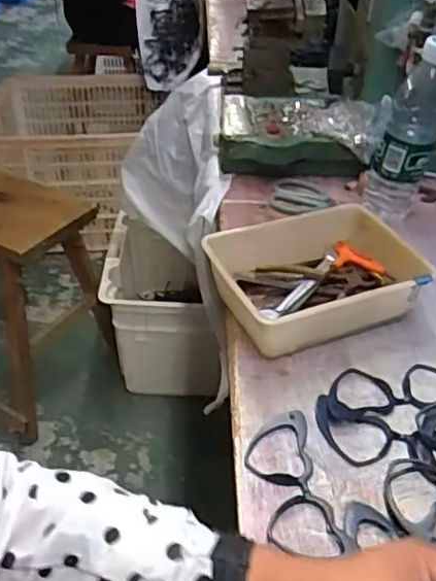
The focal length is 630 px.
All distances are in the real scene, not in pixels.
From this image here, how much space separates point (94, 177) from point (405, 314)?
1.400 metres

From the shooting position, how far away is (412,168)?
78.1 cm

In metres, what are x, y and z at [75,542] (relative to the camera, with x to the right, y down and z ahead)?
(-0.077, 0.136, 0.335)

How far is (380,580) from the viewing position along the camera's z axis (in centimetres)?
33.6

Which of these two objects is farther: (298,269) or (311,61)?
(311,61)

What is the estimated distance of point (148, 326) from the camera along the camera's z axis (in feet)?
4.566

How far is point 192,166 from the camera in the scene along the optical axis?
125.8 centimetres

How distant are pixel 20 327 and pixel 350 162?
0.812 m

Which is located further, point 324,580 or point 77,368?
point 77,368

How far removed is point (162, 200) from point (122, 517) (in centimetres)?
109.1

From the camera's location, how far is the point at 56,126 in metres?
2.177

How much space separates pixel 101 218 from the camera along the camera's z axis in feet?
6.548

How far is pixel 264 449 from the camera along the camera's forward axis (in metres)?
0.542

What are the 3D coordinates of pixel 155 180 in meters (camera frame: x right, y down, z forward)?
(-0.138, -0.240, 1.370)

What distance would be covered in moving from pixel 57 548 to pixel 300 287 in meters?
0.417

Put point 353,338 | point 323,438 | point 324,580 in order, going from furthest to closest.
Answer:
1. point 353,338
2. point 323,438
3. point 324,580

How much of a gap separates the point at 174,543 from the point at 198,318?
1.036 metres

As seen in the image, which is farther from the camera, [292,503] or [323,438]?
[323,438]

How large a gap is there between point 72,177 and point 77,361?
0.614 m

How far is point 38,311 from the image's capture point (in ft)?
5.678

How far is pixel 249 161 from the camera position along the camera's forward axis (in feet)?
2.927

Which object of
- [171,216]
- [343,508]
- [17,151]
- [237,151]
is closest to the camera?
[343,508]

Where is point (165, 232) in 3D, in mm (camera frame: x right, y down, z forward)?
(-120, -133, 1431)
